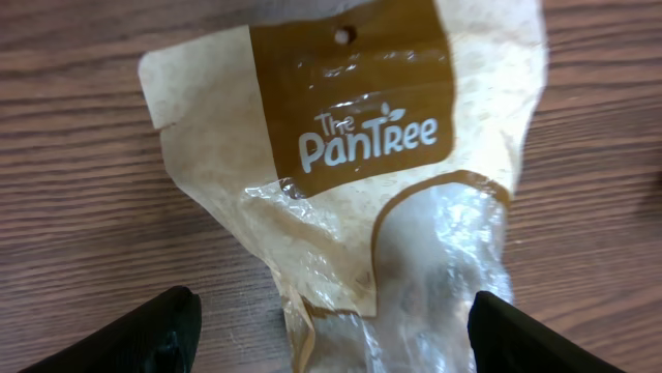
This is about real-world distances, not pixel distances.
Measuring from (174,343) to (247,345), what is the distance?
0.10 meters

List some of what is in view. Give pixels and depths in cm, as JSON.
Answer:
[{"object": "snack bag", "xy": [362, 197], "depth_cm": 12.3}]

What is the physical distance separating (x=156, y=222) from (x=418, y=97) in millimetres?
122

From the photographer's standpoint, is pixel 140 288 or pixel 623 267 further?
pixel 623 267

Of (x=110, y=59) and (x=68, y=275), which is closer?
(x=110, y=59)

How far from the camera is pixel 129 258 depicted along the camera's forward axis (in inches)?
6.03

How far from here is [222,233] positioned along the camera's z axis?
15.4 centimetres

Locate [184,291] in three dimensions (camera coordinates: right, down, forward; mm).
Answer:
(-40, 29, 92)

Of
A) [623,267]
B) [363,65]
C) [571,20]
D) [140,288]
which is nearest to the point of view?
[363,65]

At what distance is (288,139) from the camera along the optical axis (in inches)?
4.49

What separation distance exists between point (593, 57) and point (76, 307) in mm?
262

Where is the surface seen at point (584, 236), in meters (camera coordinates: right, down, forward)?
(0.134, 0.026, 0.176)

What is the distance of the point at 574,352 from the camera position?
6.1 cm

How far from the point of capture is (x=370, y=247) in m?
0.13

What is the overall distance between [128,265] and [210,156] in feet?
0.26

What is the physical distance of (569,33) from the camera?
140mm

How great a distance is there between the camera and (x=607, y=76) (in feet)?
0.48

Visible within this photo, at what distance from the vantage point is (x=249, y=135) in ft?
0.38
